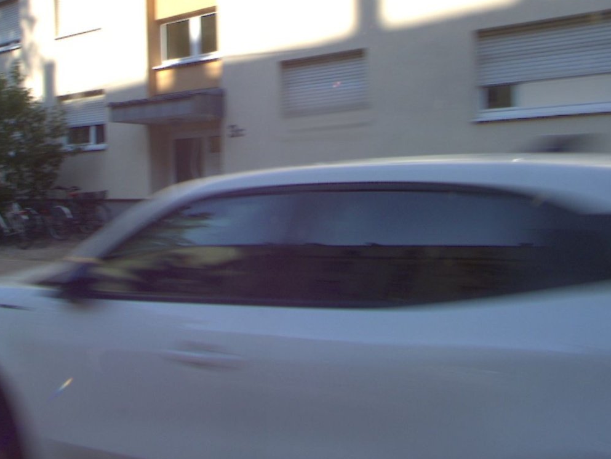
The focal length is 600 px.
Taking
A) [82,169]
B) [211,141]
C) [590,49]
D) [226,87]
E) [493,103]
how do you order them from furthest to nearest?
[82,169], [211,141], [226,87], [493,103], [590,49]

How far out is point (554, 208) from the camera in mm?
1697

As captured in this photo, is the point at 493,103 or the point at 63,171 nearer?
the point at 493,103

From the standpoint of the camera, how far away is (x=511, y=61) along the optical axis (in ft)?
32.2

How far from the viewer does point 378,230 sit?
1.91 m

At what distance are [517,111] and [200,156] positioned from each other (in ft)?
25.1

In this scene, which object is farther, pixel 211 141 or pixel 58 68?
pixel 58 68

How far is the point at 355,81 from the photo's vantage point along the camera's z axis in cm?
1094

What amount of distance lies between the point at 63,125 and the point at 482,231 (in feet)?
41.6

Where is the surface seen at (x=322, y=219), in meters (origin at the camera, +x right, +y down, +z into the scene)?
(0.05, -0.03, 1.94)

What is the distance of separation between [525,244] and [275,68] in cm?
1024

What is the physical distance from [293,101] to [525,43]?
13.2ft

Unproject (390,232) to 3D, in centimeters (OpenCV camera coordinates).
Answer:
(24, 1, 186)

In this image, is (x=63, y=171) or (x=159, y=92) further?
(x=63, y=171)

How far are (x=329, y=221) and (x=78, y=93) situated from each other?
13.7 m

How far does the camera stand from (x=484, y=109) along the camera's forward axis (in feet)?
33.1

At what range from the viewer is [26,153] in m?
14.9

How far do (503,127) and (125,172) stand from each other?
8.04 meters

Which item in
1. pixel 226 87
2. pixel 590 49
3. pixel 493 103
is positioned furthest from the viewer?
pixel 226 87

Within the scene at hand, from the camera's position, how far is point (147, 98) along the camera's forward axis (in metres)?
13.0

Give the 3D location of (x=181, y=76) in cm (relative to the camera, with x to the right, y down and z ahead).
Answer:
(-272, -322, 1289)

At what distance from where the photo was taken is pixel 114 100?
1342cm

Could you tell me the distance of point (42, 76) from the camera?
47.7 feet
